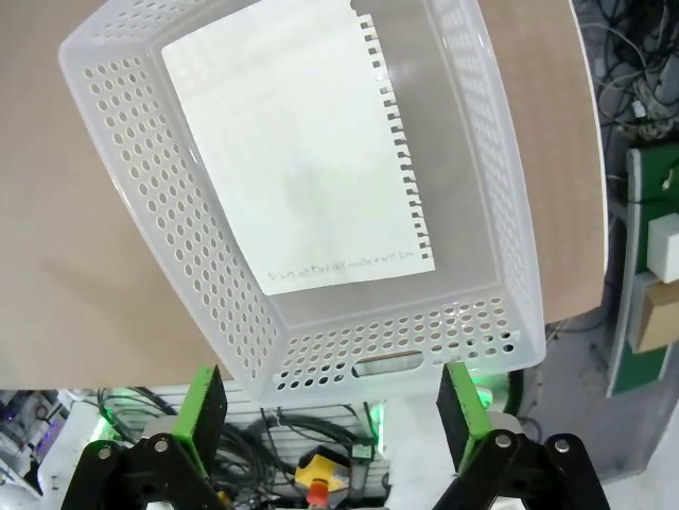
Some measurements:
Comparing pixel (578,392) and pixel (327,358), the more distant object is pixel (578,392).
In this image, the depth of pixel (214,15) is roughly 202 mm.
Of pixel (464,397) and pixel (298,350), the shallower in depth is pixel (464,397).
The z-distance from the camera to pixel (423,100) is 216 mm.
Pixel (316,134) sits 237 mm from the camera.
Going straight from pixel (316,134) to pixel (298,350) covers 167 mm.
